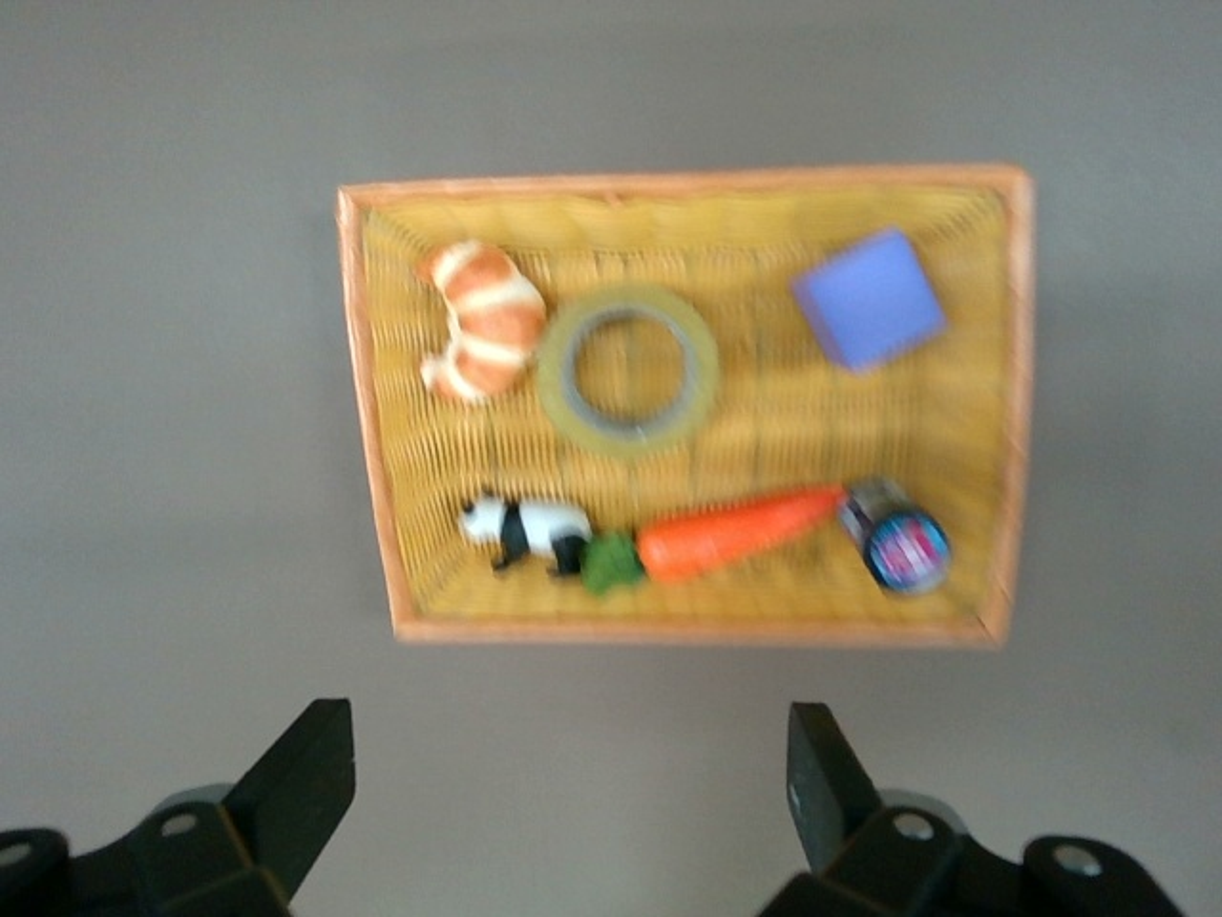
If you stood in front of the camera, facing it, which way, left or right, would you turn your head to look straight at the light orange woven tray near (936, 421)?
left

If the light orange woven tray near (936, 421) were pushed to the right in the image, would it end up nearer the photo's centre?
no

